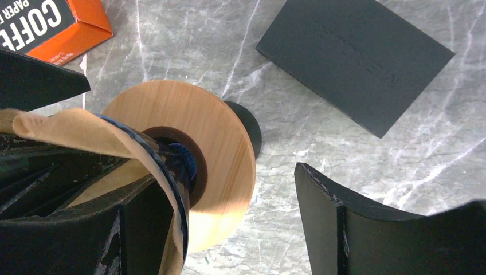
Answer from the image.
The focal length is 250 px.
To be in line with the round wooden stand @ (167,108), the fingertips should slide 4.6 cm to the left.
The straight-line distance between the gripper tips and the orange coffee filter box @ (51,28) is 28.1 cm.
